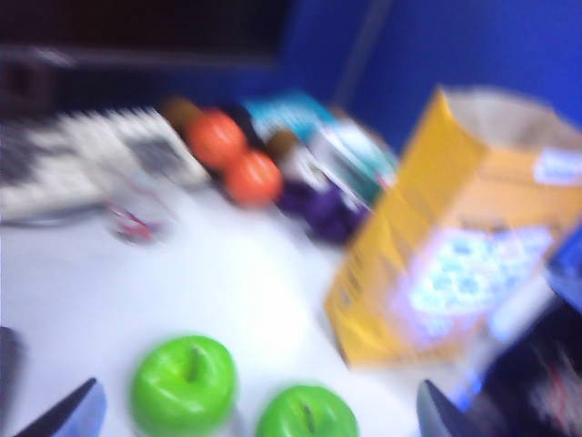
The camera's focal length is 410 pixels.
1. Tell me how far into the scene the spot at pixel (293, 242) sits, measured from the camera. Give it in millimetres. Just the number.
556
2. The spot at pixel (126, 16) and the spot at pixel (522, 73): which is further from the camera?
spot at pixel (522, 73)
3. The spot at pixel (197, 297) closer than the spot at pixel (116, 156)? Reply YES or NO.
YES
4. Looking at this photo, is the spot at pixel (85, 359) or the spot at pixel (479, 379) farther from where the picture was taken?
spot at pixel (479, 379)
